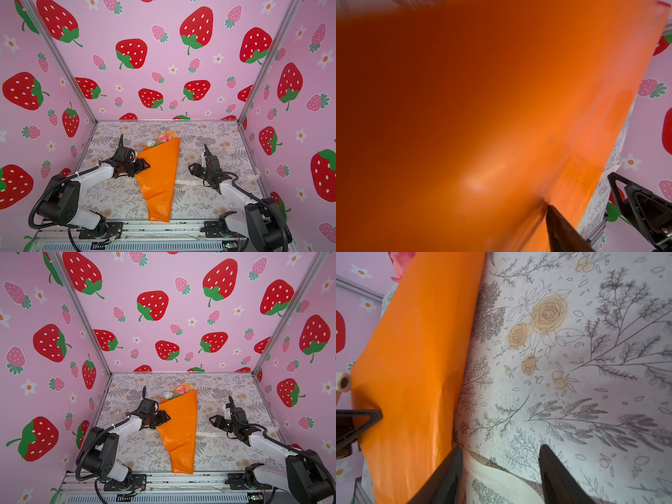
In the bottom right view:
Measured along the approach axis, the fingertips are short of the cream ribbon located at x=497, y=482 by 1.5 inches.
